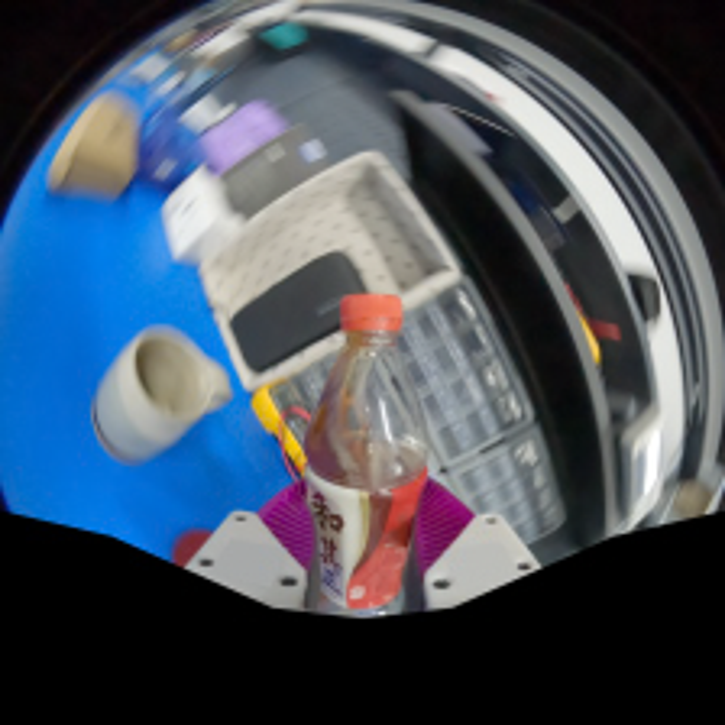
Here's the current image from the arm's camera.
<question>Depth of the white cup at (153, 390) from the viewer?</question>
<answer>7.8 in</answer>
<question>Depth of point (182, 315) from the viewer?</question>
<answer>13.3 in</answer>
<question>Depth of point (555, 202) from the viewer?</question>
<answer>15.3 in</answer>
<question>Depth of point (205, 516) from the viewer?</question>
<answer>8.6 in</answer>
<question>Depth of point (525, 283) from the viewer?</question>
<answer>14.2 in</answer>
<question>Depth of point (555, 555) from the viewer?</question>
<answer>22.3 in</answer>
